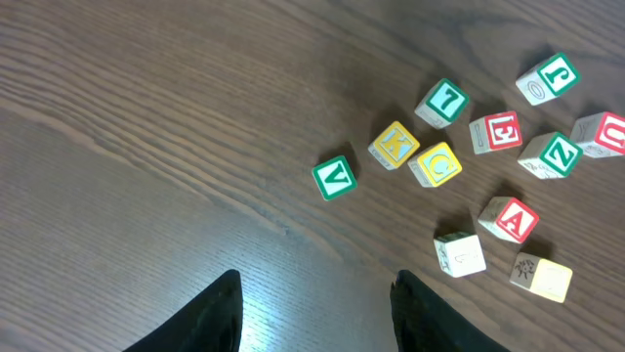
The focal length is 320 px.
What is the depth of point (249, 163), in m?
0.301
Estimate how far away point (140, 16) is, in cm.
30.8
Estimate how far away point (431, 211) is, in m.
0.299
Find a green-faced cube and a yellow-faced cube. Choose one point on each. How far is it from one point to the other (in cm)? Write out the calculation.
Green-faced cube: pixel (335, 179), depth ~ 27.0 cm
Yellow-faced cube: pixel (394, 146), depth ~ 27.1 cm
Gap across the image ~ 5.8 cm
Depth gap = 27.1 - 27.0 = 0.1 cm
Straight-line distance = sqrt(gap across the image**2 + depth gap**2) = sqrt(5.8**2 + 0.1**2) = 5.8 cm
